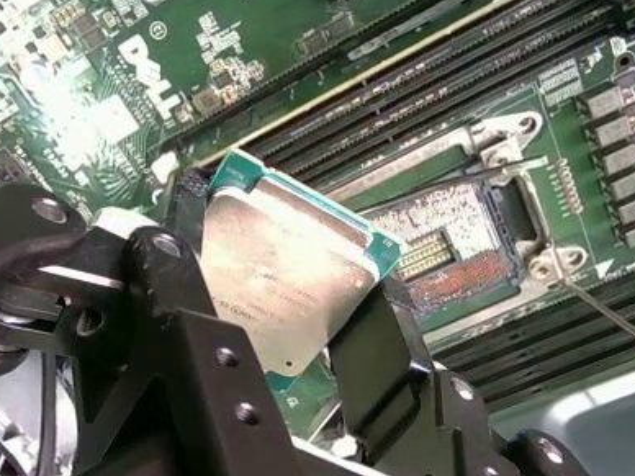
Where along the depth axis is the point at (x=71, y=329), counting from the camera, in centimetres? Somewhere near 11.0 centimetres.
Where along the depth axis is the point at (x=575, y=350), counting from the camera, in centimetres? Somewhere near 26.6 centimetres.
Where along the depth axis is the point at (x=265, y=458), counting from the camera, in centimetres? Somewhere near 7.3 centimetres.
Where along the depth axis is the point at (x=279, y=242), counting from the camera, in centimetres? Somewhere near 14.6 centimetres.
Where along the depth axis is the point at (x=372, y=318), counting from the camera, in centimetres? Somewhere near 14.9 centimetres.
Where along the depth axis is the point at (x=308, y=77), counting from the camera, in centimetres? Somewhere near 20.1 centimetres.
